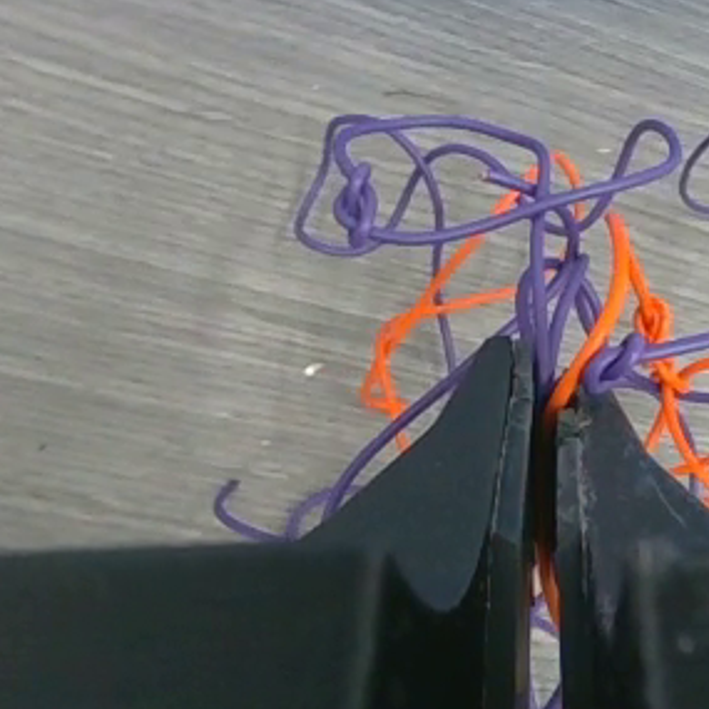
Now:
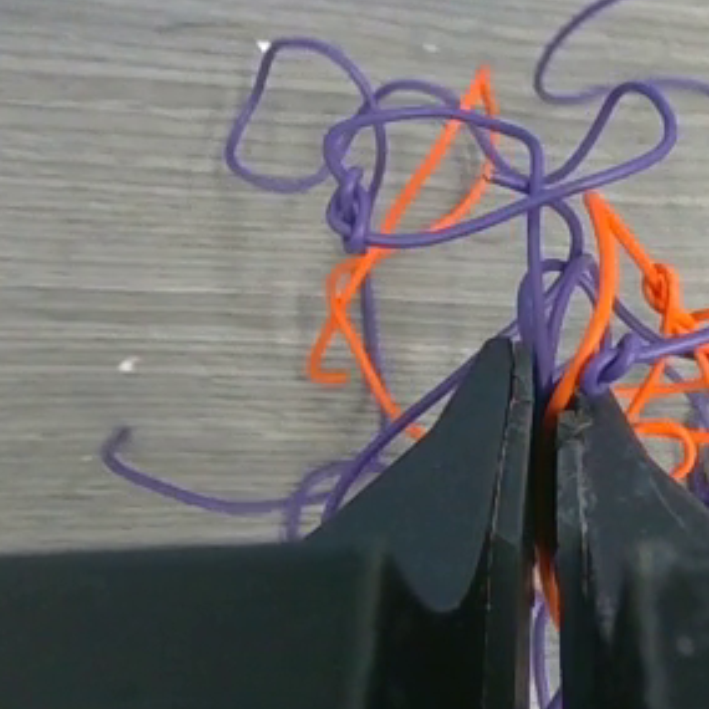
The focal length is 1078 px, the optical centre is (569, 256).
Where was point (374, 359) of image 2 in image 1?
hidden
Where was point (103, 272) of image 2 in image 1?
[306, 286]
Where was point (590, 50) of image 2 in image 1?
out of view
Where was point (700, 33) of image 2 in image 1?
out of view
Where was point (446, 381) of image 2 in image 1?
hidden
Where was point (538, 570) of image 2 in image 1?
on the gripper
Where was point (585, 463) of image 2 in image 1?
on the gripper
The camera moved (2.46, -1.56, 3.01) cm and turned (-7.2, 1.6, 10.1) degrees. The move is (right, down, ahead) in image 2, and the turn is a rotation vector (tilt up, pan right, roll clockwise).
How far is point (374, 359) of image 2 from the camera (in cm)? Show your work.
Match in image 1: hidden, so can't triangulate
Estimated depth ≈ 22.1 cm
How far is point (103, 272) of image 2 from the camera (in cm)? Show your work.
Match in image 1: (306, 286)
Lens distortion: small
Without the rotation = (306, 286) rotated by (7.2, -1.6, -10.1) degrees = (271, 200)
Shift in x = 271 - 103 = 168 px
Pixels from centre = 271 - 569 = -298 px
Depth = (focal length × move right - pixels from centre × move ahead) / shift = (1078 × 2.46 - (-298) × 3.01) / 168 = (2651.88 - (-896.98)) / 168 = 3548.86 / 168 = 21.1 cm
